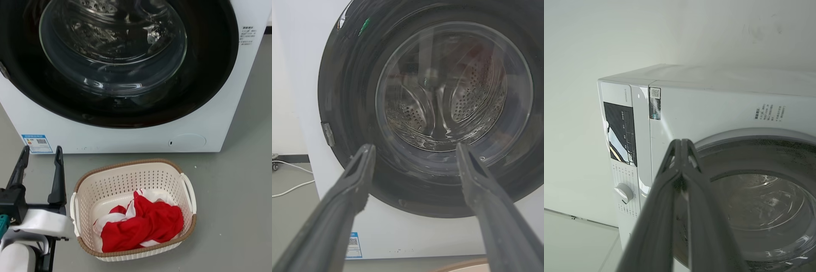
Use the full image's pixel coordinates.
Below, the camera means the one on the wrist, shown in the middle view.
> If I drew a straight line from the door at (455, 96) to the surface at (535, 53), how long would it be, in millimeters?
167mm
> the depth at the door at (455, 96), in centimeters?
44.9cm
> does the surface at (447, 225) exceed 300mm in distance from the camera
Yes
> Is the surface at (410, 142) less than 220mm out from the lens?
No
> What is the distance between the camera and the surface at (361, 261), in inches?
25.1in
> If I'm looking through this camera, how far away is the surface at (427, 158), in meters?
0.500m
